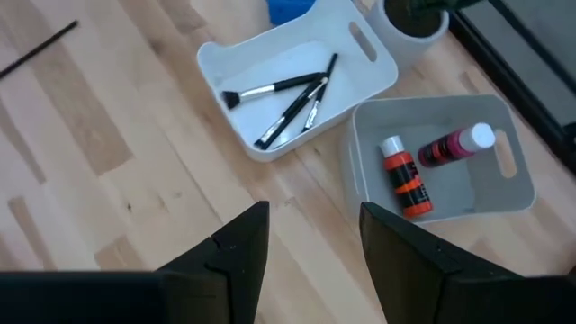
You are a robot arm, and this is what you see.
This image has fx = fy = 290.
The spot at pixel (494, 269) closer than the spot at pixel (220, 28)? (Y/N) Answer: Y
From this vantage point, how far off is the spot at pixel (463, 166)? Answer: About 40.0 centimetres from the camera.
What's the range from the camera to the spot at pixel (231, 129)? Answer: Somewhere near 37.1 centimetres.
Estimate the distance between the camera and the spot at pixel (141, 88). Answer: About 36.7 centimetres.
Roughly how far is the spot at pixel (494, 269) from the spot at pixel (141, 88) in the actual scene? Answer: That's roughly 40.0 centimetres.
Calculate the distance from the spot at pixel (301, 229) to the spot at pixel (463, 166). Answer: Best guess: 24.3 centimetres.
